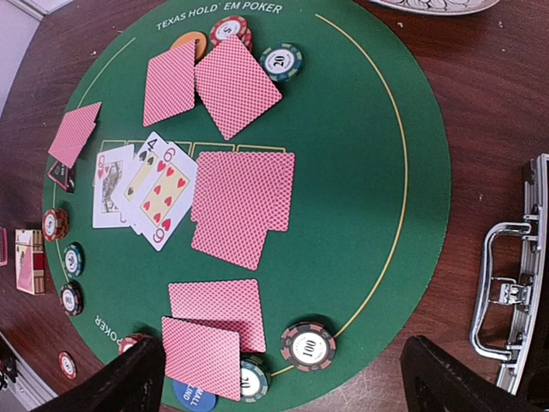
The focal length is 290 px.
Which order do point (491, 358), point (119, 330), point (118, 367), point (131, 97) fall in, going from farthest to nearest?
point (131, 97), point (119, 330), point (491, 358), point (118, 367)

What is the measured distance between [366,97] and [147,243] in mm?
239

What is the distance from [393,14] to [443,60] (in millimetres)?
69

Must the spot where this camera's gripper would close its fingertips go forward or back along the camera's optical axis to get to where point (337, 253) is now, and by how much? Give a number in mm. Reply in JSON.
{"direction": "forward", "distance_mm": 122}

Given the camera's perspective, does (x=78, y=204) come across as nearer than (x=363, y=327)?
No

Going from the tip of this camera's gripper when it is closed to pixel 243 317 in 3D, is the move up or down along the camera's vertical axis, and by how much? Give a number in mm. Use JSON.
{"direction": "down", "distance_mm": 39}

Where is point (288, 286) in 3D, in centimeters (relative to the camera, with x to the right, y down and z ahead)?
(0.8, 6.4, 22.1)

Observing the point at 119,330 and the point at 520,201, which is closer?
the point at 520,201

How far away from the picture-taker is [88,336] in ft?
0.894

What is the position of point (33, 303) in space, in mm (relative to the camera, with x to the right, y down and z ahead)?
(-376, 152, 316)

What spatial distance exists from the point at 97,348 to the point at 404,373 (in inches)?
13.05

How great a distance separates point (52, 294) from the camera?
0.302 metres

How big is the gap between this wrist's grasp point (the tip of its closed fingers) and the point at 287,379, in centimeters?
14.9

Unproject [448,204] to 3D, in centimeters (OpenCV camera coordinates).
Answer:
(12.9, 0.1, 19.6)

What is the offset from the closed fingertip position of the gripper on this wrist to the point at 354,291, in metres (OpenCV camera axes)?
(0.055, 0.011, 0.115)

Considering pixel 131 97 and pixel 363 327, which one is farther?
pixel 131 97

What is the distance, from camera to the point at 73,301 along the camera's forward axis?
27.2 cm

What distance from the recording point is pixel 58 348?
0.957 ft

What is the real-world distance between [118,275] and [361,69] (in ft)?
1.008

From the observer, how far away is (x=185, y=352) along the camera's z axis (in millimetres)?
230

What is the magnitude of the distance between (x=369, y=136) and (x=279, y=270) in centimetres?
12.7

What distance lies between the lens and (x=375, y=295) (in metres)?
0.203

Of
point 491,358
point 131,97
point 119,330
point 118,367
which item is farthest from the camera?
point 131,97

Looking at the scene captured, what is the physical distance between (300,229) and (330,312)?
6.8cm

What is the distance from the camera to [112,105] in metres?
0.300

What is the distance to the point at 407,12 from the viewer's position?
22.1 centimetres

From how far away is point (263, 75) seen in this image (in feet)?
0.772
